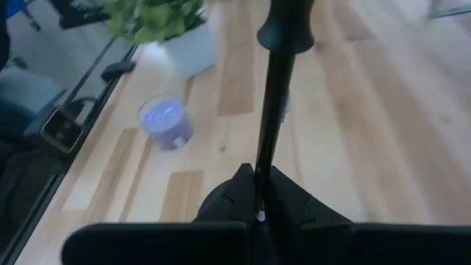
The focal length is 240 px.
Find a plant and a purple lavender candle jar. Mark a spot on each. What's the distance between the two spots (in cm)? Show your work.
Plant: pixel (148, 20), depth ≈ 25.3 cm
Purple lavender candle jar: pixel (164, 118), depth ≈ 26.5 cm
Gap across the image ≈ 10.4 cm
Depth gap = 26.5 − 25.3 = 1.2 cm
Straight-line distance = √(gap across the image² + depth gap²) = √(10.4² + 1.2²) = 10.5 cm
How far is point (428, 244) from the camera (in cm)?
3.5
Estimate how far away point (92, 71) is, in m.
0.450
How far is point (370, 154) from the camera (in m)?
0.220
